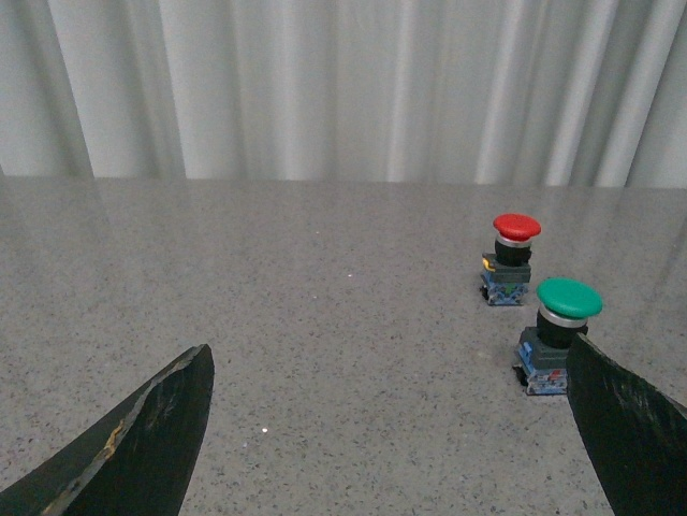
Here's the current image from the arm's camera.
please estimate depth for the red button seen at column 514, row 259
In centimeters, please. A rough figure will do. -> ~36cm
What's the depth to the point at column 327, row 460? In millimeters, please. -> ~245mm
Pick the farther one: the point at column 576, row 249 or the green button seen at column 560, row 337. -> the point at column 576, row 249
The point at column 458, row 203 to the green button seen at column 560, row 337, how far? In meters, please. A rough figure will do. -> ~0.36m
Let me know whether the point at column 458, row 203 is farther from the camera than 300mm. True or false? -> true
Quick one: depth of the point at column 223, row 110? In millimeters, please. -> ~648mm
